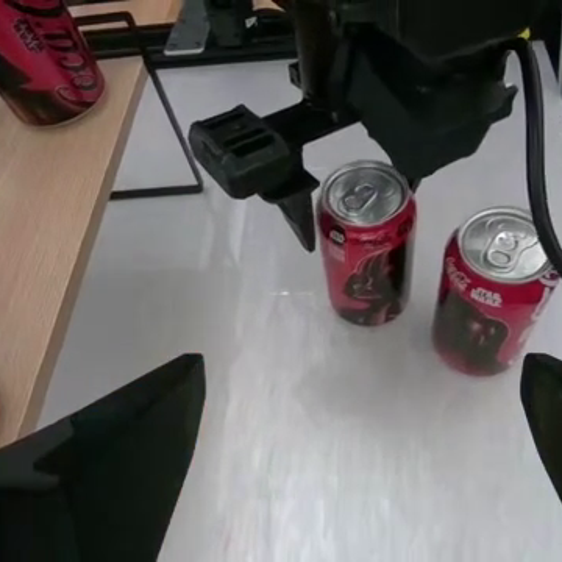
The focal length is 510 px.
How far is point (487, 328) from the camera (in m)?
0.302
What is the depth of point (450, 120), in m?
0.202
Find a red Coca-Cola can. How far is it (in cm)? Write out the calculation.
Pixel: (500, 280)
Edges: (441, 282), (547, 300)
Size in pixels = sqrt((547 - 441)^2 + (300 - 282)^2) = 108 px
Real size: about 5.8 cm
Depth = focal length * real size / size in pixels = 510 * 5.8 / 108 = 27.4 cm
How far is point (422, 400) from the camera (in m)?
0.362
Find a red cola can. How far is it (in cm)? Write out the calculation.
Pixel: (364, 202)
Edges: (322, 243), (412, 243)
Size in pixels = 412 - 322 = 90 px
Real size: about 5.8 cm
Depth = focal length * real size / size in pixels = 510 * 5.8 / 90 = 32.9 cm
